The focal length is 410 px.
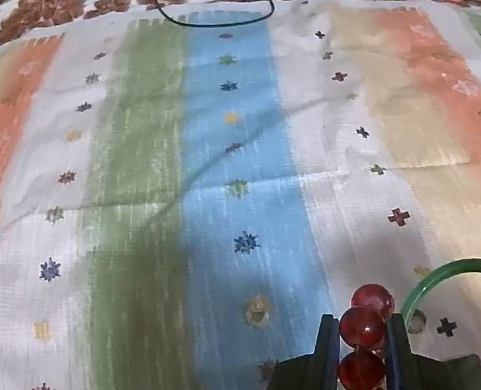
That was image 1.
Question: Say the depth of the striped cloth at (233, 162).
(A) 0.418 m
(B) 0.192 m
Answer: A

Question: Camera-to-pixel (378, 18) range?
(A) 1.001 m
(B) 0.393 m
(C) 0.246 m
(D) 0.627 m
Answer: D

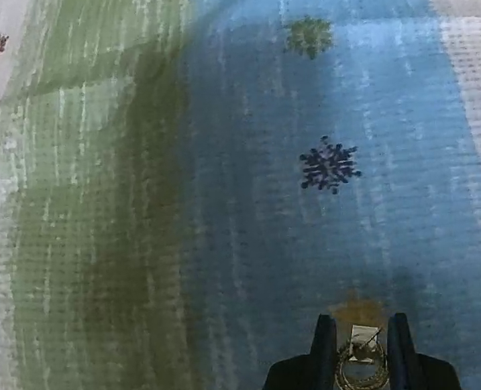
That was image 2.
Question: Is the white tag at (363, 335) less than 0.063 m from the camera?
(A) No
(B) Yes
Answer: A

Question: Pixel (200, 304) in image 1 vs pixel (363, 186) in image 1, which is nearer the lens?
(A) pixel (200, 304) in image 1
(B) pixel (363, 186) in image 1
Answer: A

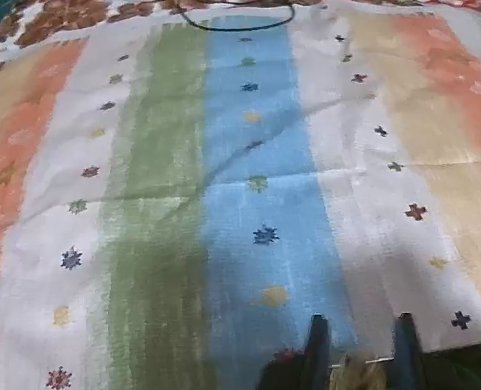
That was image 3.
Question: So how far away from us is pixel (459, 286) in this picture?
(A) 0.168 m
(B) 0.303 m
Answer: B

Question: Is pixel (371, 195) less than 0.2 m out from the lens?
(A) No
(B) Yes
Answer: A

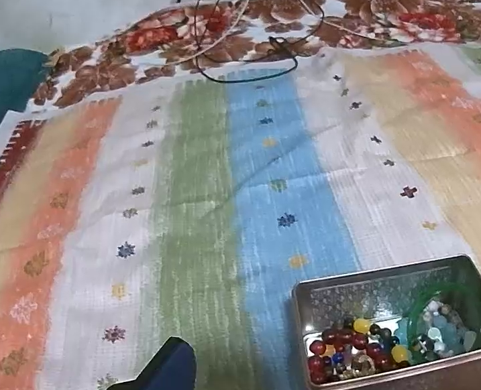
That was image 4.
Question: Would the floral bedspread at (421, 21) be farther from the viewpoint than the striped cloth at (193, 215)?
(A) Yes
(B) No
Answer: A

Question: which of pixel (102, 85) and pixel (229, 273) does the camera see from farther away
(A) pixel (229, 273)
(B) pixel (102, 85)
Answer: B

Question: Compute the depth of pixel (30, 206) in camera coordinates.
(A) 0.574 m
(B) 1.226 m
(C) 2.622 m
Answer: A

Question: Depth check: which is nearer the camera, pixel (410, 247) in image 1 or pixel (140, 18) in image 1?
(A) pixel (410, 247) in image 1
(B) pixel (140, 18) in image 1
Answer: A

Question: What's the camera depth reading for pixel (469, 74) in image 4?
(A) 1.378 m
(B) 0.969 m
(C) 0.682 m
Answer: C

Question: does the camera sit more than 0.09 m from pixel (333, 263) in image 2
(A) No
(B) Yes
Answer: B

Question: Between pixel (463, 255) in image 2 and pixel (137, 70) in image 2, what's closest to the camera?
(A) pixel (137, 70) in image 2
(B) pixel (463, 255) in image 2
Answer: B

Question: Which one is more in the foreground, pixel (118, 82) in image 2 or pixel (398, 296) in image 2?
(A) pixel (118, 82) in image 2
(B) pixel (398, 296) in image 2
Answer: B

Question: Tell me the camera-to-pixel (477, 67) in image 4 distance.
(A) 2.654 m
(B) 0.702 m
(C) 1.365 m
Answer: B

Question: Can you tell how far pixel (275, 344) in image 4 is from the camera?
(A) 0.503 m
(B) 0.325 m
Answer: B

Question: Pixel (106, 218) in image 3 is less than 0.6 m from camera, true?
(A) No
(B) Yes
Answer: B

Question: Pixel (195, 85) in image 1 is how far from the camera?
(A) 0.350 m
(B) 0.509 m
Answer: B

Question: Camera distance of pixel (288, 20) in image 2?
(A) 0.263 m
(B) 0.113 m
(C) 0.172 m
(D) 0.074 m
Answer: C

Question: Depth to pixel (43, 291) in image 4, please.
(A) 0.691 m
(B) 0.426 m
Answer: B

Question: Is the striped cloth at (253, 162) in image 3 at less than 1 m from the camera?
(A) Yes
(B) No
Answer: A

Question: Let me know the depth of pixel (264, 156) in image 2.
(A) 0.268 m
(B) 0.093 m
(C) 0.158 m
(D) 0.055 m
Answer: C

